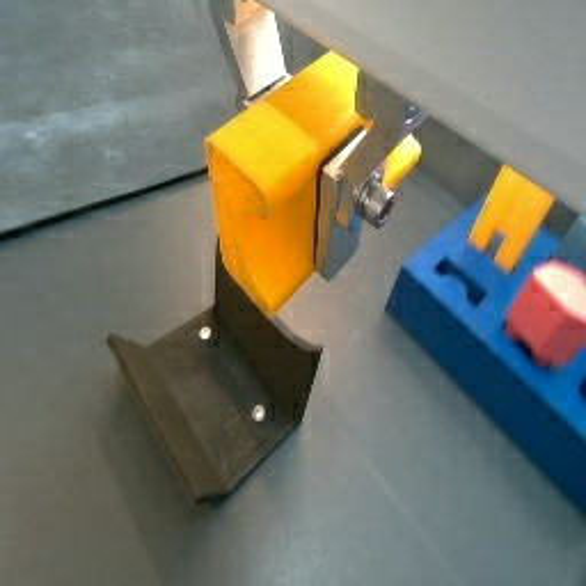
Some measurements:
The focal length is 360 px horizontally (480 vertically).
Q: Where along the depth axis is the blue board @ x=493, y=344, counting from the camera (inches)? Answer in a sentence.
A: The camera is 12.7 inches from the blue board @ x=493, y=344.
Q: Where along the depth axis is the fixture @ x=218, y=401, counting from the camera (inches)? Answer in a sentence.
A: The camera is 11.4 inches from the fixture @ x=218, y=401.
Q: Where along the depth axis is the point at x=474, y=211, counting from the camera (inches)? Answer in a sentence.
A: The camera is 18.0 inches from the point at x=474, y=211.
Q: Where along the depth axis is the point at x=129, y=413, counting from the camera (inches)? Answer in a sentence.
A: The camera is 11.0 inches from the point at x=129, y=413.
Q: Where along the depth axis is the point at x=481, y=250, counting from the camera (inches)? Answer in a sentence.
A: The camera is 16.0 inches from the point at x=481, y=250.
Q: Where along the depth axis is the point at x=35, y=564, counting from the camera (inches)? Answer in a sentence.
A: The camera is 8.5 inches from the point at x=35, y=564.
